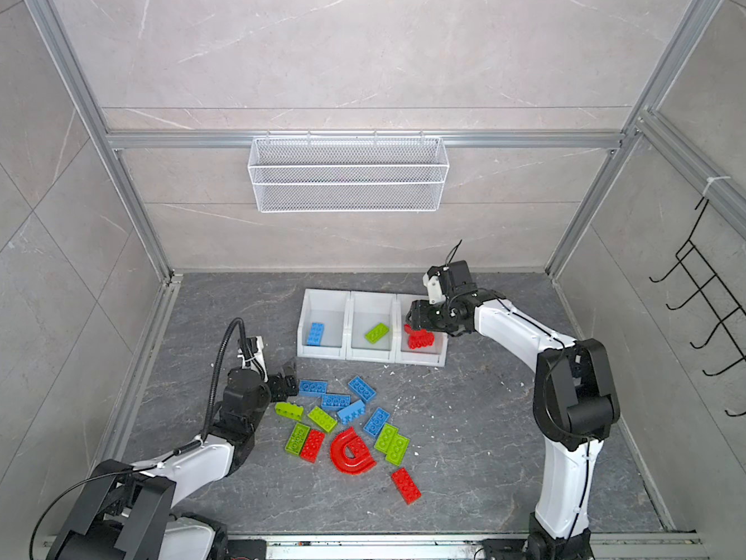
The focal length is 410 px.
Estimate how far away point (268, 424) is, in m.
0.93
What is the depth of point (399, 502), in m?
0.82
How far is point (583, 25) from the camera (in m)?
0.78
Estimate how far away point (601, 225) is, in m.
1.07
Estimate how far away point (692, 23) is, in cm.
75.7
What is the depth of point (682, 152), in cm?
77.4
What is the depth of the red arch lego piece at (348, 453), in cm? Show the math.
Opposite edges: (335, 433), (362, 473)
Real size ≈ 9.9 cm
Size in pixels = √((362 − 335)² + (473 − 433)²) = 48 px
Distance = focal length × real size ÷ size in pixels = 410 × 9.9 ÷ 48 = 84.6 cm
